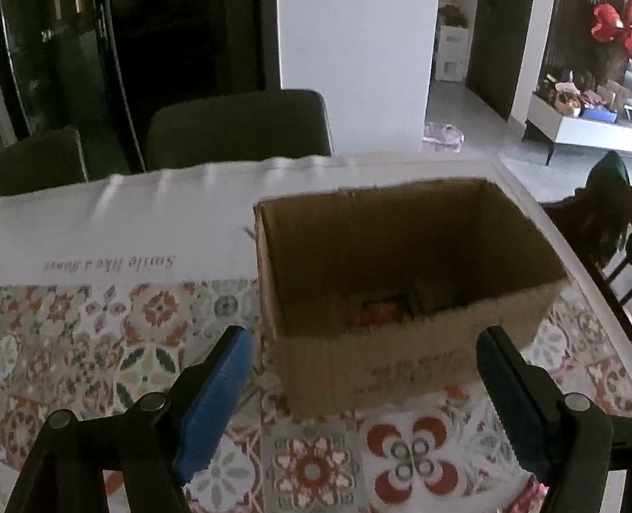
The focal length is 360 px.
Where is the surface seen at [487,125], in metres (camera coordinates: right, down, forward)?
(1.289, -0.995, 2.364)

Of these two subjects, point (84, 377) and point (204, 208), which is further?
point (204, 208)

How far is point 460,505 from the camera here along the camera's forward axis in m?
0.239

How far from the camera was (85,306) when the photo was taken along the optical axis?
419 millimetres

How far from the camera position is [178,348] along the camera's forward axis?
376mm

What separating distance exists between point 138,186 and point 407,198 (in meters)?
0.526

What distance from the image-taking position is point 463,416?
30.1cm

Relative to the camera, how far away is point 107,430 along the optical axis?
0.239 ft

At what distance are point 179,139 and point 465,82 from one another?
10.753 ft

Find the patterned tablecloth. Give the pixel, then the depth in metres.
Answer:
(311, 470), 0.279 metres

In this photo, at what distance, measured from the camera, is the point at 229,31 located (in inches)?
47.65

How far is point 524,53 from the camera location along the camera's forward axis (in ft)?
6.414

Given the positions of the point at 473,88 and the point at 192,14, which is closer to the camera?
the point at 192,14

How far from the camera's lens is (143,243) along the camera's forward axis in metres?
0.503

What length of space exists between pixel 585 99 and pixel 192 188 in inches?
92.12

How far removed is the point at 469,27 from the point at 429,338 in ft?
11.636

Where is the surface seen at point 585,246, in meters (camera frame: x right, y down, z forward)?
(0.551, -0.014, 0.587)

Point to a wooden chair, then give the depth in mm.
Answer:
[613, 249], 536 mm

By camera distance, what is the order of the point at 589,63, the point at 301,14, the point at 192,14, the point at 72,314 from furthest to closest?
the point at 589,63 → the point at 192,14 → the point at 301,14 → the point at 72,314

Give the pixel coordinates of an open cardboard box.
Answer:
[409,249]
